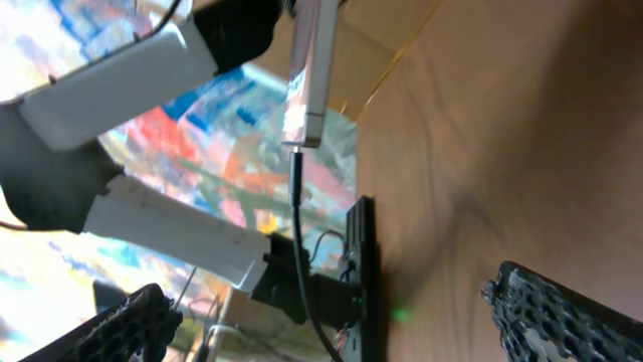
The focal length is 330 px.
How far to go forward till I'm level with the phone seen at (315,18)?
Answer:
About 9.2 cm
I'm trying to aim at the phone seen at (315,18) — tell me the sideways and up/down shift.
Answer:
0.2 cm to the left, 7.6 cm up
